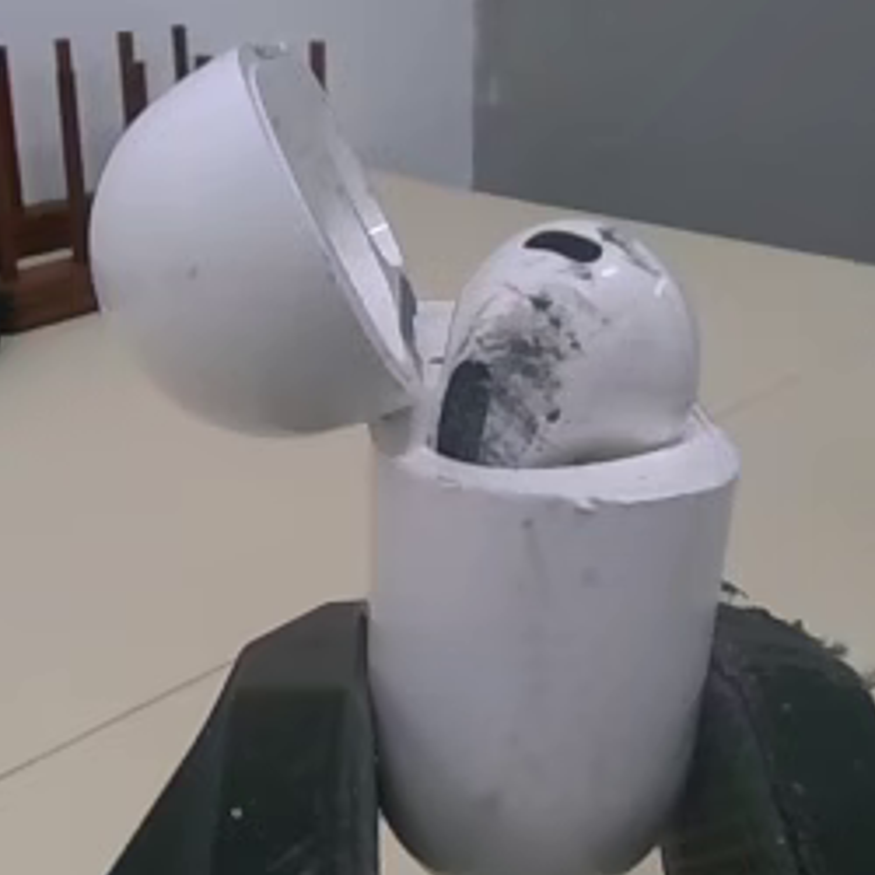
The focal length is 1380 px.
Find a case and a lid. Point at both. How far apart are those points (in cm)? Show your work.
Case: at (544, 645), depth ~ 7.3 cm
Lid: at (236, 243), depth ~ 6.9 cm
Difference across the image ~ 2.6 cm
Depth difference = 7.3 - 6.9 = 0.4 cm
Straight-line distance = sqrt(difference across the image**2 + depth difference**2) = sqrt(2.6**2 + 0.4**2) = 2.6 cm
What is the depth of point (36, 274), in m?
0.56
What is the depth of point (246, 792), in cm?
7.0
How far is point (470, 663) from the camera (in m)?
0.07
